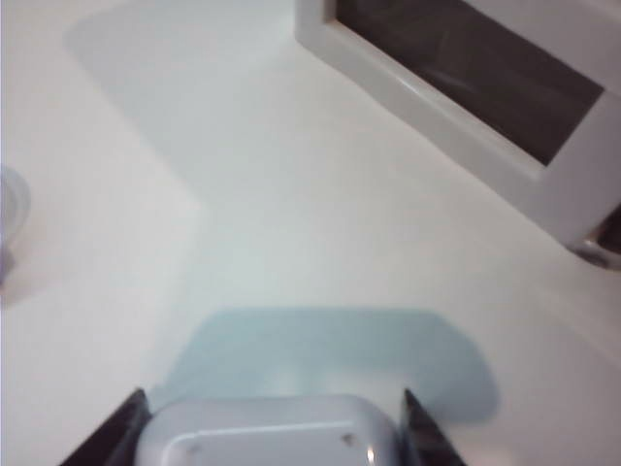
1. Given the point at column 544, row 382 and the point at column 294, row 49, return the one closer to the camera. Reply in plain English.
Of the point at column 544, row 382 and the point at column 294, row 49, the shallower in depth is the point at column 544, row 382.
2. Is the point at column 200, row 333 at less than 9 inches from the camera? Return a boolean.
true
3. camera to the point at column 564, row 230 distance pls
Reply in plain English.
The range from the camera to the point at column 564, row 230 is 5.2 inches.
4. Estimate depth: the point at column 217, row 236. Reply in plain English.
In camera coordinates, the point at column 217, row 236 has a depth of 5.2 inches.
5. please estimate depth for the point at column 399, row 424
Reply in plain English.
The point at column 399, row 424 appears at a camera distance of 4.2 inches.
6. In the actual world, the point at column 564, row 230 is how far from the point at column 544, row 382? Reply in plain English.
Going straight from the point at column 564, row 230 to the point at column 544, row 382 covers 1.8 inches.
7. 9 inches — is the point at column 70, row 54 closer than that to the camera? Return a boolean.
true
